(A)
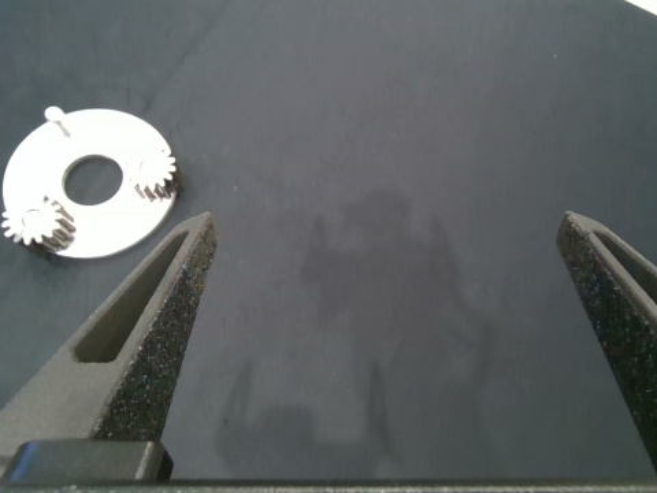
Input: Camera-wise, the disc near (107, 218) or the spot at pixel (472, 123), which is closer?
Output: the disc near (107, 218)
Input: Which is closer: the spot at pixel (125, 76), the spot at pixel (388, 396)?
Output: the spot at pixel (388, 396)
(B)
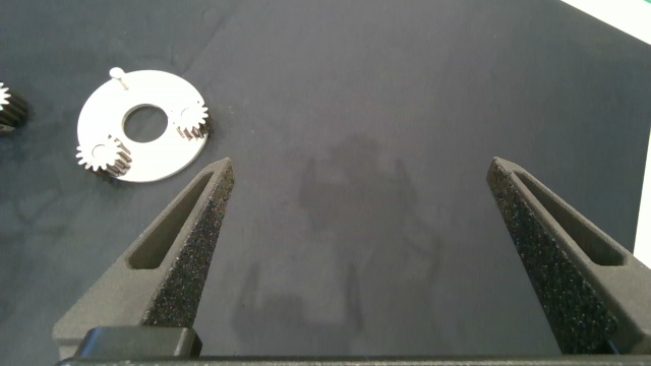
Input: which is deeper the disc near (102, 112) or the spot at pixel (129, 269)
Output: the disc near (102, 112)
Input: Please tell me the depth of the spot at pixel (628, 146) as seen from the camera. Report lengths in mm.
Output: approximately 466 mm
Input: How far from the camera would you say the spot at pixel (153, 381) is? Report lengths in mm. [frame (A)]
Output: approximately 86 mm
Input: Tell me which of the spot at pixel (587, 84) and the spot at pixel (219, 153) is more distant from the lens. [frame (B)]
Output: the spot at pixel (587, 84)
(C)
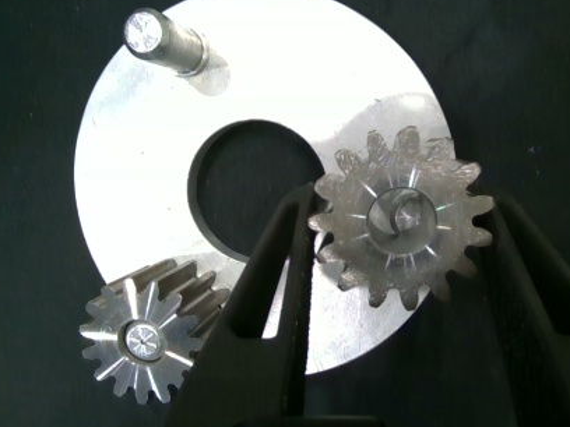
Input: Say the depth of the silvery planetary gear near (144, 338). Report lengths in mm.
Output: approximately 148 mm
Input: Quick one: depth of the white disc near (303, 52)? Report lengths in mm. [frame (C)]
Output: approximately 149 mm
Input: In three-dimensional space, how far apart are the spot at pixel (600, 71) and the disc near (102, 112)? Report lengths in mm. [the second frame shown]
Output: approximately 688 mm
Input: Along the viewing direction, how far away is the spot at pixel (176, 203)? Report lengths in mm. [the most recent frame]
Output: approximately 169 mm
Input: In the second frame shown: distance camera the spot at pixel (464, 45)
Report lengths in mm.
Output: approximately 478 mm
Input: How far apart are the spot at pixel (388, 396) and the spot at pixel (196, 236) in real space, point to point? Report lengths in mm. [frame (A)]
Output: approximately 290 mm
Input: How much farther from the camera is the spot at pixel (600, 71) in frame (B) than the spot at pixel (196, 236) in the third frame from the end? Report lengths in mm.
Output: 386 mm
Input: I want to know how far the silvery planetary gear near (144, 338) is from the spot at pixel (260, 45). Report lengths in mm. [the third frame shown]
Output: approximately 101 mm
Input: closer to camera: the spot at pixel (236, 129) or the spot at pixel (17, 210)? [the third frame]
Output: the spot at pixel (236, 129)
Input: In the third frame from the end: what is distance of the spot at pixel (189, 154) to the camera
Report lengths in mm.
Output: approximately 411 mm
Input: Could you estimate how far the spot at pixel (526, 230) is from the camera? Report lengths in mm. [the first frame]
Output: approximately 420 mm
